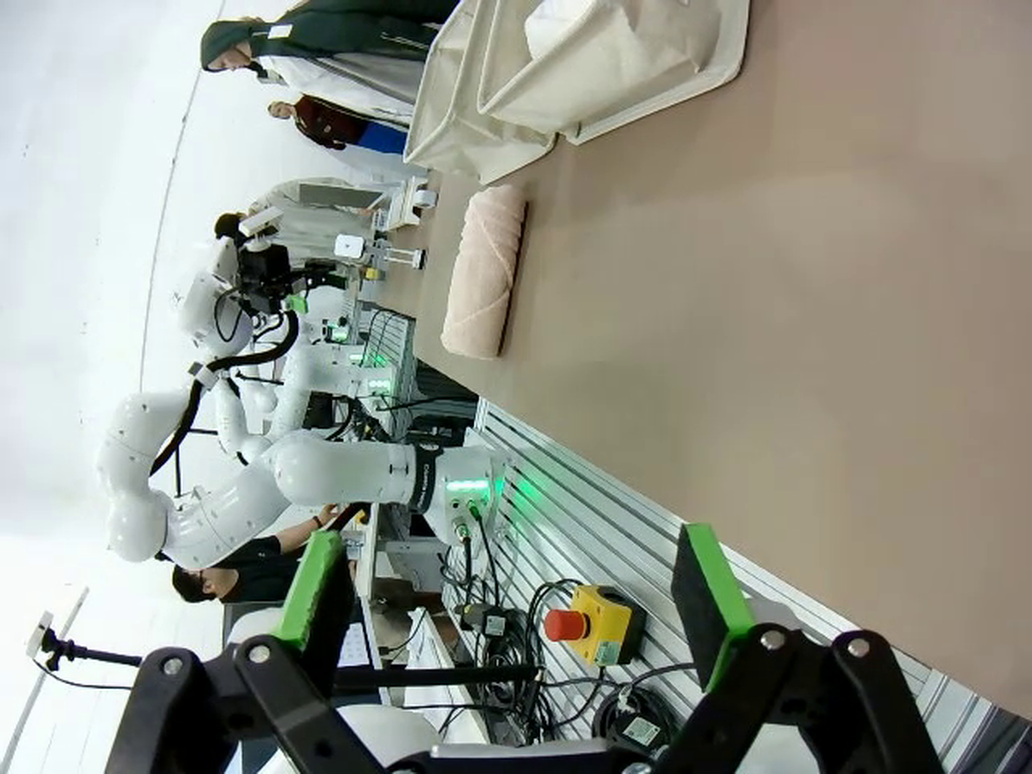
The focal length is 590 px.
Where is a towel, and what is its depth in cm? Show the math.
Position in the image: (487, 270)
Opposite edges: (469, 357), (501, 186)
Apparent size = √((501 − 469)² + (357 − 186)²) = 174 px
Real size ≈ 21.3 cm
Depth = focal length × real size / apparent size = 590 × 21.3 / 174 = 72.2 cm
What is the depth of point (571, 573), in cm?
78.8
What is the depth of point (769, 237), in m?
0.339
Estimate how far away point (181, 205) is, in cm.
430.3
